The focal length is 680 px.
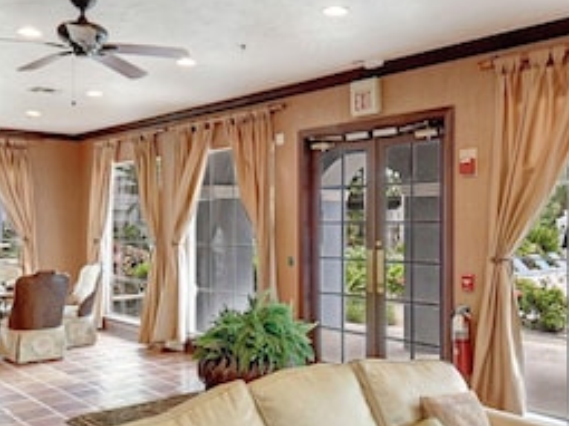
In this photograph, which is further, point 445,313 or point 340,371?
point 445,313

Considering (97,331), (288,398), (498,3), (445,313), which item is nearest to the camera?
(288,398)

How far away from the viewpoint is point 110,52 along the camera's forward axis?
416cm

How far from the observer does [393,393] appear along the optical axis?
2828 millimetres

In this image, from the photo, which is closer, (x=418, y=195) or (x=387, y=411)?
(x=387, y=411)

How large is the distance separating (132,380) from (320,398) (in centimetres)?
433

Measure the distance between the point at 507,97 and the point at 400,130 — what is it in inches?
45.2

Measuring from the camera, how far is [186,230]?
787 cm

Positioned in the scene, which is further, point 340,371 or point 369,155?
point 369,155

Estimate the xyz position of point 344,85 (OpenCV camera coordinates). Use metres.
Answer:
(0.54, -1.11, 6.05)

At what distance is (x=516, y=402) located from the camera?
4.56 metres

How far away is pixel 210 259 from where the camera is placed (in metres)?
8.05

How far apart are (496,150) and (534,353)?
149 cm

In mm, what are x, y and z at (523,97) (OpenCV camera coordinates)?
(1622, -779, 4610)

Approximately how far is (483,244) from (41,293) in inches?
181

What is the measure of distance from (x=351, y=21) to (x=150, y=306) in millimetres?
4792

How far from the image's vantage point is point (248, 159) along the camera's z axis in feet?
22.7

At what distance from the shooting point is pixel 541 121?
14.8 feet

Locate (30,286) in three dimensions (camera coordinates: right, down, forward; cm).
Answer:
(-262, 77, 708)

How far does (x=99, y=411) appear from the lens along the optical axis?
5.44 m

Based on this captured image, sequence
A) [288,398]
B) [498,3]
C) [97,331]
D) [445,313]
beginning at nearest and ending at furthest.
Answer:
[288,398] → [498,3] → [445,313] → [97,331]

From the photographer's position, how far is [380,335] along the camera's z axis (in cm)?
595

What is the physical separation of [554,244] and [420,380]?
2.22m
